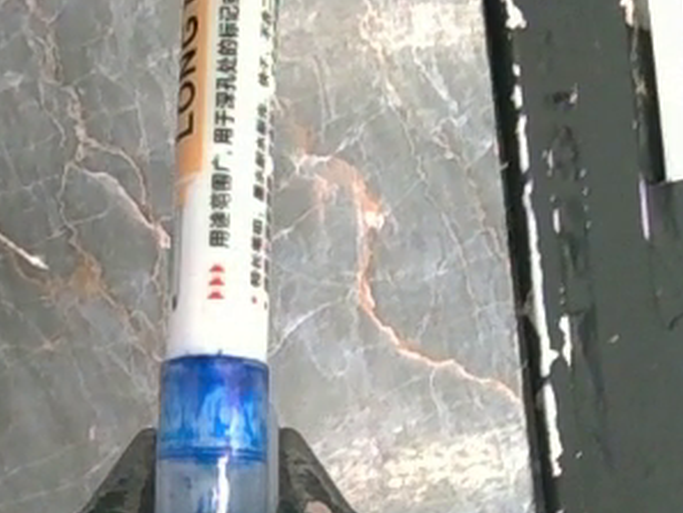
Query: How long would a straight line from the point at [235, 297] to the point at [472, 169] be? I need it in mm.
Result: 230 millimetres
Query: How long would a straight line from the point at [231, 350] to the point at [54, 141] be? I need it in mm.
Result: 219 millimetres
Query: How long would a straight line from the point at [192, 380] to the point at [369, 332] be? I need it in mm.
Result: 219 millimetres
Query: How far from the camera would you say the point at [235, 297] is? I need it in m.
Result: 0.105 metres
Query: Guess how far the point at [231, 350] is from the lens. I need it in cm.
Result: 10.3 centimetres
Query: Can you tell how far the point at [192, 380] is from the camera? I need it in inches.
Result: 4.0 inches
